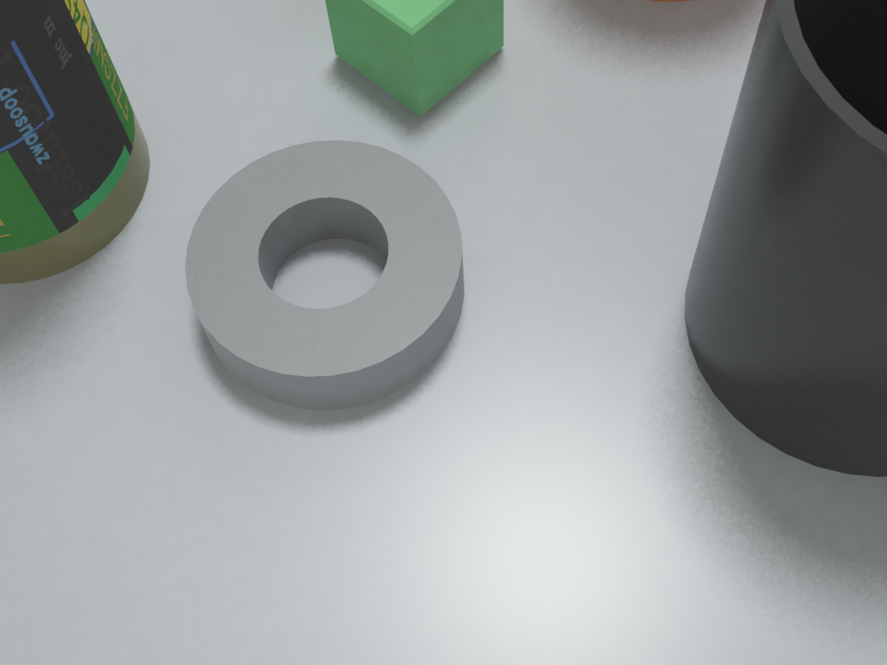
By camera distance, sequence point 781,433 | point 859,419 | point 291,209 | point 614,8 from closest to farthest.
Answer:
point 859,419, point 781,433, point 291,209, point 614,8

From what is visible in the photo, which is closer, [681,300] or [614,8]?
[681,300]

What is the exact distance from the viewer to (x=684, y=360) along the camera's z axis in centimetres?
27.9

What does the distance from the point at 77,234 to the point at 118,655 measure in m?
0.11

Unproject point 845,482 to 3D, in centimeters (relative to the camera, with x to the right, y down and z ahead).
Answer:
(9.3, 3.5, 26.3)

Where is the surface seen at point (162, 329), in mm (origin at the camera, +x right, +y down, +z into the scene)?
(-72, -1, 290)

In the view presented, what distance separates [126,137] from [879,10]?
0.603ft

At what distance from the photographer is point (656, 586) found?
9.98 inches

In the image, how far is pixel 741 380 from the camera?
25.8 cm

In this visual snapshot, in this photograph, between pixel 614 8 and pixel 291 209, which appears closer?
pixel 291 209

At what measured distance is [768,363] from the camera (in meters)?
0.24

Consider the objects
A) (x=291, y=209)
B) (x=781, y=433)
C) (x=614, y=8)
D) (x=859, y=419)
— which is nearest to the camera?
(x=859, y=419)

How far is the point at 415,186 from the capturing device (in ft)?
0.93

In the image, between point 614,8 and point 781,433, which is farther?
point 614,8

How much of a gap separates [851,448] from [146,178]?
194 millimetres

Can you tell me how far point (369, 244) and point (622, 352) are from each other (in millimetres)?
72

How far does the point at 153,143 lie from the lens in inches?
12.55

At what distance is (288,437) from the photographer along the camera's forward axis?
10.81 inches

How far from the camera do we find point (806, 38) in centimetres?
23.9

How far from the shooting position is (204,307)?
0.889 ft

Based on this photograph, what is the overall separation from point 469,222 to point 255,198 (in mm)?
57

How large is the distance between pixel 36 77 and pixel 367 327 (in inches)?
3.62

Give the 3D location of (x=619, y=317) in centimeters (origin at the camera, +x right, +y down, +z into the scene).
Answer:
(4.4, -0.4, 28.6)
